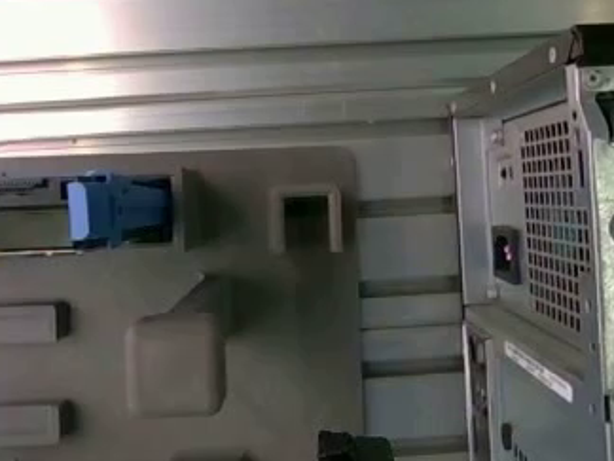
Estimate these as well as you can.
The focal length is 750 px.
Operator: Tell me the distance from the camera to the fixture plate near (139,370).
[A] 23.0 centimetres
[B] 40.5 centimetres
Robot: A
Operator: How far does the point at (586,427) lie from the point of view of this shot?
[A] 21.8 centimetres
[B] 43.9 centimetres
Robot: A
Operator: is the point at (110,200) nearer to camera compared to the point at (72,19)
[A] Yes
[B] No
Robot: A
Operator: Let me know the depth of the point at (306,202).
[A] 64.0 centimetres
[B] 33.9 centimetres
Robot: B
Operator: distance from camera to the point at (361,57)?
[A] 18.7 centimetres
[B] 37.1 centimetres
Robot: B
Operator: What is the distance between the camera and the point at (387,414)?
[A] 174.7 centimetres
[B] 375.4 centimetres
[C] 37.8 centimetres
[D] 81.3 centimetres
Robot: C
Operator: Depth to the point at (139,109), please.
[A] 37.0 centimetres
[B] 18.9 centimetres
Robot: A
